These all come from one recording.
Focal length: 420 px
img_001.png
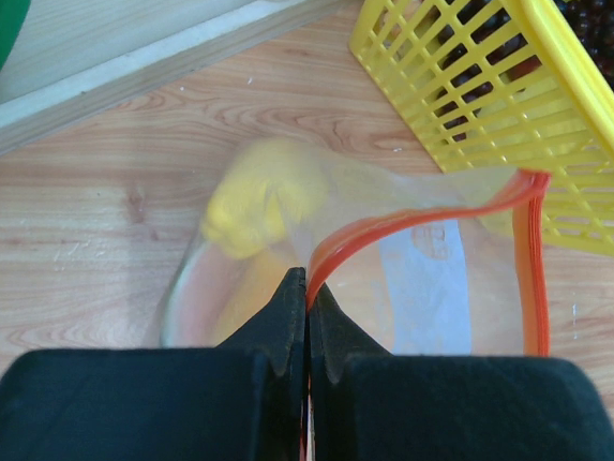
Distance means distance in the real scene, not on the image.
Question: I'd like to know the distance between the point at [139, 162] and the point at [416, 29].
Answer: Around 26.0 cm, point to point.

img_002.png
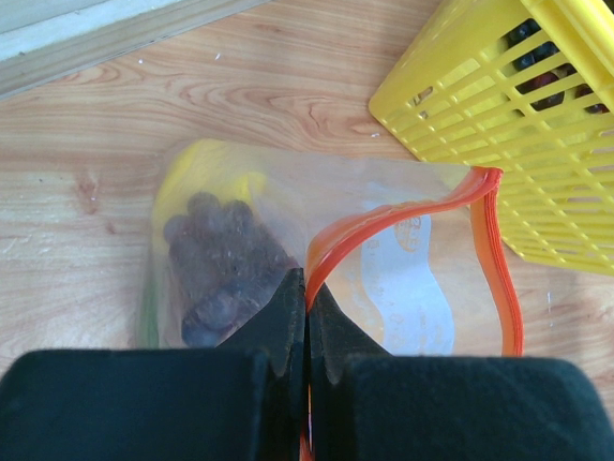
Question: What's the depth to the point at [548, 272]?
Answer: I'd say 48.8 cm.

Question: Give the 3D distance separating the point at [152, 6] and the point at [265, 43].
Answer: That's roughly 11.1 cm.

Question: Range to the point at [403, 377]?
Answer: About 3.3 cm.

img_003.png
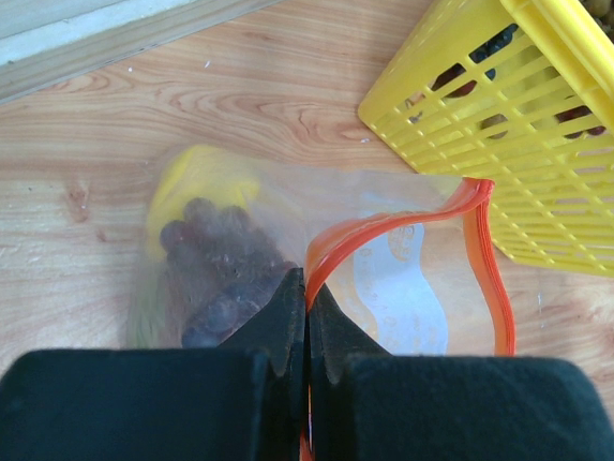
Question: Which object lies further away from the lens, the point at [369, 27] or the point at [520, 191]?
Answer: Looks like the point at [369, 27].

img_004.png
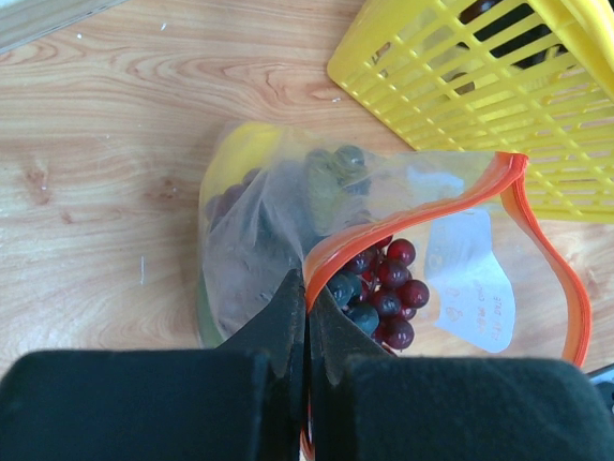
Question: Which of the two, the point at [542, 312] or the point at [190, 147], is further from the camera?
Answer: The point at [542, 312] is the farther one.

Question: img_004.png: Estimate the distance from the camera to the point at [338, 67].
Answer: Approximately 36.7 cm.

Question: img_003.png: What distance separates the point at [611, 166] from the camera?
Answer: Somewhere near 25.3 cm.

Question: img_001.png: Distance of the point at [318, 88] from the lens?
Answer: It's roughly 42.0 cm from the lens.

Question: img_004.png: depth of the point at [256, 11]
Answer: It's 37.5 cm away.

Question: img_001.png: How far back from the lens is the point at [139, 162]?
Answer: Somewhere near 38.1 cm.

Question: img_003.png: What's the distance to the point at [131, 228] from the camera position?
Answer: It's about 33.4 cm away.

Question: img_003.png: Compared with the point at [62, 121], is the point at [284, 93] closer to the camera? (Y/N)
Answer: N

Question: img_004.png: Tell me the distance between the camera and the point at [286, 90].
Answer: Depth: 38.4 cm.

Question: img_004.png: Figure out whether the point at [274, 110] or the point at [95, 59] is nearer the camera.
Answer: Looks like the point at [95, 59].

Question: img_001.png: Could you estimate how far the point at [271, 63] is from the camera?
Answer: I'd say 41.0 cm.

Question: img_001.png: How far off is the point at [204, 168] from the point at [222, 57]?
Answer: Close to 10.6 cm.

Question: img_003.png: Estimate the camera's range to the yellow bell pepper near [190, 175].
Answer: Its depth is about 34.7 cm.

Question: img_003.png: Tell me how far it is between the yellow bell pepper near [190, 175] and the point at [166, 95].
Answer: 7.1 cm

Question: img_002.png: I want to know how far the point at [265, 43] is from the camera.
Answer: 38.0 cm or so.

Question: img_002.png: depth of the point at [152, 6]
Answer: Somewhere near 29.6 cm.

